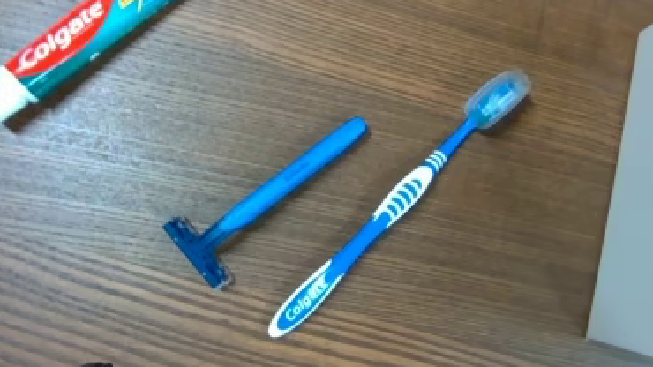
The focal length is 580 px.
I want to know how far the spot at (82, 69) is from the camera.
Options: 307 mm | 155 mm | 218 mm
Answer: 307 mm
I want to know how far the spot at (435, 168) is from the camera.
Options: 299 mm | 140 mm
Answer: 299 mm
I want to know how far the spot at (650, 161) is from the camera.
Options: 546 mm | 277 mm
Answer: 277 mm
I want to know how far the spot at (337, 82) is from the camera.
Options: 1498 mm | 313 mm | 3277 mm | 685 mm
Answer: 313 mm
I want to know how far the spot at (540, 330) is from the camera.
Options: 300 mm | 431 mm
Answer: 300 mm
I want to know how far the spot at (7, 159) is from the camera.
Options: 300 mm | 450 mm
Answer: 300 mm
